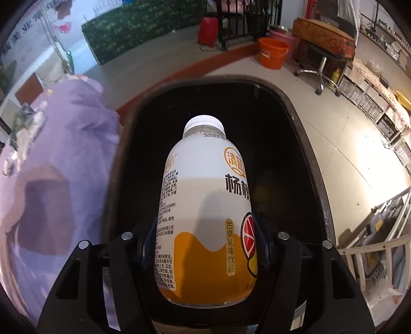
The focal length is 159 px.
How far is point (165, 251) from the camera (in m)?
0.072
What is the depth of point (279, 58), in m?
1.059
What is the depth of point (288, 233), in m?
0.074
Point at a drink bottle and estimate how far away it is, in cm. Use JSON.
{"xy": [205, 219], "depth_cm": 7.6}
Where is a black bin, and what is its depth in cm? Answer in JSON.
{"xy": [302, 144], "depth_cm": 13.4}
